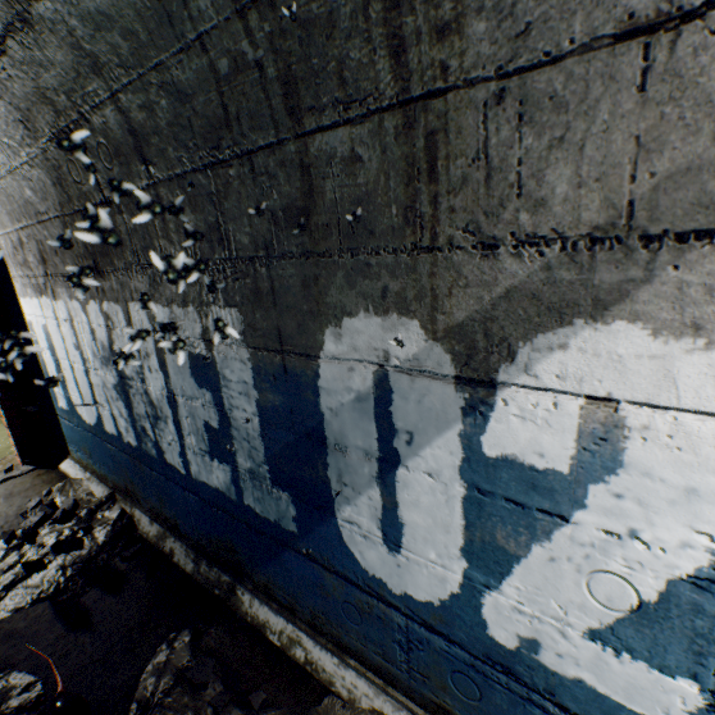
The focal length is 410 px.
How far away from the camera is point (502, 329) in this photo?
100 centimetres

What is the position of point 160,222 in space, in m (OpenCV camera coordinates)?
(-0.86, -0.59, 1.78)

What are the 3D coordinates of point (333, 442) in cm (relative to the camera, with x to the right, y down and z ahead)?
(-9, 31, 149)

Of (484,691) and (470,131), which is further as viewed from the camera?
(484,691)

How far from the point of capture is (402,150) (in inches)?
40.3

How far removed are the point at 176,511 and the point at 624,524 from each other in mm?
2568

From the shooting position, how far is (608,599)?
102 centimetres

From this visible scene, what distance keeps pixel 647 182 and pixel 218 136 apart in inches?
48.5

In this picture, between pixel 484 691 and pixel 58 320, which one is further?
pixel 58 320

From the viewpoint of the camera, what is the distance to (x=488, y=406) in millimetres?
1078

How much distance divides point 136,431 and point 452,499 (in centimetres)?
229

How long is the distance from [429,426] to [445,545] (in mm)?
411

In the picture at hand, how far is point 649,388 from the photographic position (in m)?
0.85

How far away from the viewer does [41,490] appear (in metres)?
3.69

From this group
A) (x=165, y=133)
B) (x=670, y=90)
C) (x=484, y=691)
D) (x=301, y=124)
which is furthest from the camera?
(x=165, y=133)

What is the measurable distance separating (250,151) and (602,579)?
156 cm

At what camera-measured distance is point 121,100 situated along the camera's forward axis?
1561 mm

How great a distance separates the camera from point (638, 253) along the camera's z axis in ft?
2.65

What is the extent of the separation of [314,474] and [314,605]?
756mm

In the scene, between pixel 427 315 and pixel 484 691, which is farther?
pixel 484 691

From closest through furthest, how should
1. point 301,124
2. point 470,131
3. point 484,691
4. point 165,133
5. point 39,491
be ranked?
point 470,131 < point 301,124 < point 484,691 < point 165,133 < point 39,491

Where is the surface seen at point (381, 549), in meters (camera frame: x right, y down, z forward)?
(0.08, 0.71, 1.49)

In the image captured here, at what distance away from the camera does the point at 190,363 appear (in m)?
1.98
